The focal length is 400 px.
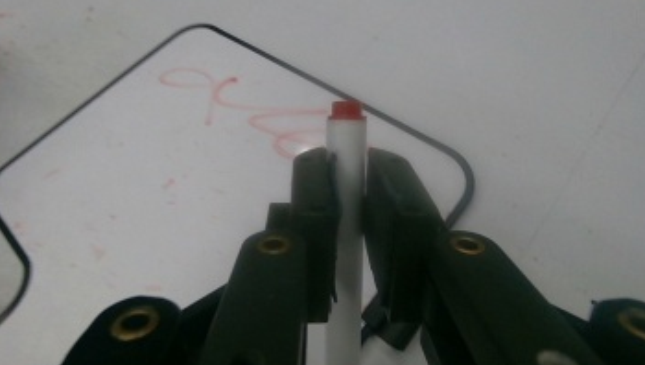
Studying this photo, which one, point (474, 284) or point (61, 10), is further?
point (61, 10)

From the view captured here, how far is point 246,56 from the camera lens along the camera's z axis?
0.23 m

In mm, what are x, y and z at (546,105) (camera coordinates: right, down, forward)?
(104, -36, 186)

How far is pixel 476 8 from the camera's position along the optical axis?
0.23 meters

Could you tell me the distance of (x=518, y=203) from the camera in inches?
6.46

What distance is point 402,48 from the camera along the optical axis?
219mm

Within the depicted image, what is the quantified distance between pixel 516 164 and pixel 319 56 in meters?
0.12

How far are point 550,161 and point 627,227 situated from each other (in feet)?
0.12

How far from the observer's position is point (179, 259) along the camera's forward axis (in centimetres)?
17.0

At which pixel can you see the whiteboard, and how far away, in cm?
(153, 163), 19.9 cm

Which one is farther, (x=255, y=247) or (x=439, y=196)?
(x=439, y=196)

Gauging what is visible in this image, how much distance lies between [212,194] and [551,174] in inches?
5.80

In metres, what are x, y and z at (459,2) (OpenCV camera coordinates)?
(0.080, -0.105, 0.231)

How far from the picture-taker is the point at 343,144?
0.10 metres

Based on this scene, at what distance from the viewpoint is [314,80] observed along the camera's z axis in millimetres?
211

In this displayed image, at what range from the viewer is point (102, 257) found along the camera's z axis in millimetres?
176

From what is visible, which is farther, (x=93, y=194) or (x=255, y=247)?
(x=93, y=194)

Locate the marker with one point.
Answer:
[347,227]

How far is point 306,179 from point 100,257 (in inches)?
5.21
